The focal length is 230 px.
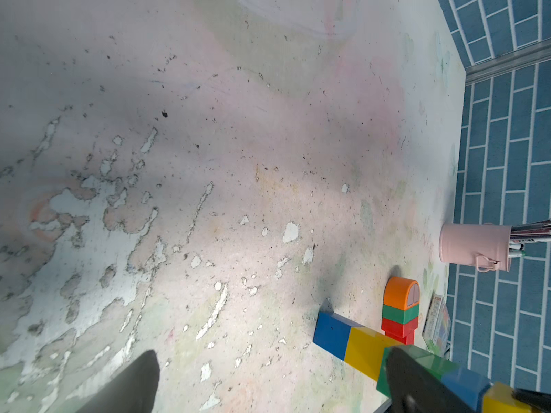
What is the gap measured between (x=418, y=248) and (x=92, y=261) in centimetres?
50.5

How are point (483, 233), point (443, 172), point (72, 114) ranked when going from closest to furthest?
point (72, 114) < point (483, 233) < point (443, 172)

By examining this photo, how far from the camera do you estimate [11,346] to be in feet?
0.331

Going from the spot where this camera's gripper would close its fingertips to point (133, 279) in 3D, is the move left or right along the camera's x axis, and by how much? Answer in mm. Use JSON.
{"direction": "left", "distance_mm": 83}

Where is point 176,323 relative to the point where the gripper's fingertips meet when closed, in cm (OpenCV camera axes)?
(-6.5, 1.7, 5.8)

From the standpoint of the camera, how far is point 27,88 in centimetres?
10.7

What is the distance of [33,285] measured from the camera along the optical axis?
0.349ft

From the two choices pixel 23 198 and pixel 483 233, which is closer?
pixel 23 198

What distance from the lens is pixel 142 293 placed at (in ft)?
0.448

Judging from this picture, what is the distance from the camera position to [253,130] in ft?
0.625

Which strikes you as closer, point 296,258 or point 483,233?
point 296,258

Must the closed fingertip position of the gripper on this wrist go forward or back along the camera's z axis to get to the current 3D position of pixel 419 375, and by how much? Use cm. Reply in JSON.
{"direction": "back", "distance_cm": 2.0}

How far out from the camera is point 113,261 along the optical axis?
12.7 cm

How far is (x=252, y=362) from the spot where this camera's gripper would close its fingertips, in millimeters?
122

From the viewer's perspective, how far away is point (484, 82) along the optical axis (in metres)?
0.707

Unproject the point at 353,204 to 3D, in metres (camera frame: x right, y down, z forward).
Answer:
(0.098, -0.001, 0.293)

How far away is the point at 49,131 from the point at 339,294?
281mm

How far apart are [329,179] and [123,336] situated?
219 millimetres

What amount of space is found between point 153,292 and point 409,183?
0.427 meters

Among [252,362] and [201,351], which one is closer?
[201,351]

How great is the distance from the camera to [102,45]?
0.126m

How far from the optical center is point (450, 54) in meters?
0.567

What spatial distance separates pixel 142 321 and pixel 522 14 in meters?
0.891

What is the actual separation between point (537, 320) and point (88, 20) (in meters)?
0.910

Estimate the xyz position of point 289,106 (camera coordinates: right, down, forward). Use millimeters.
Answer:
(12, -84, 217)

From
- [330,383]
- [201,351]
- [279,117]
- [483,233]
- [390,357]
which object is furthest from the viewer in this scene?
[483,233]

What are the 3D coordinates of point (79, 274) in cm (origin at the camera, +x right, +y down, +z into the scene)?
(-10.2, 3.3, 11.8)
